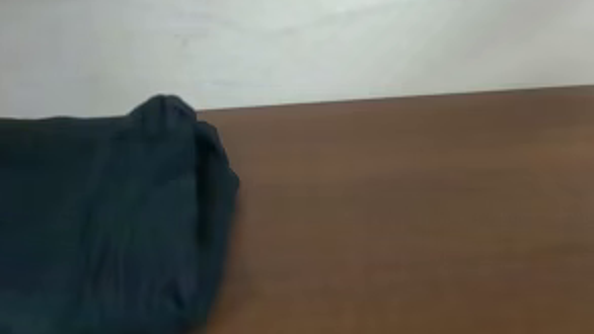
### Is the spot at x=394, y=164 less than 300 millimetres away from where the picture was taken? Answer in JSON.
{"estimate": false}

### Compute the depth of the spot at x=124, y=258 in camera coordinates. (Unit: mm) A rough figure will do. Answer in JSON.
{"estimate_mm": 364}

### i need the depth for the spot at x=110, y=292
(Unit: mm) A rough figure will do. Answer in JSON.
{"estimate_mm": 343}

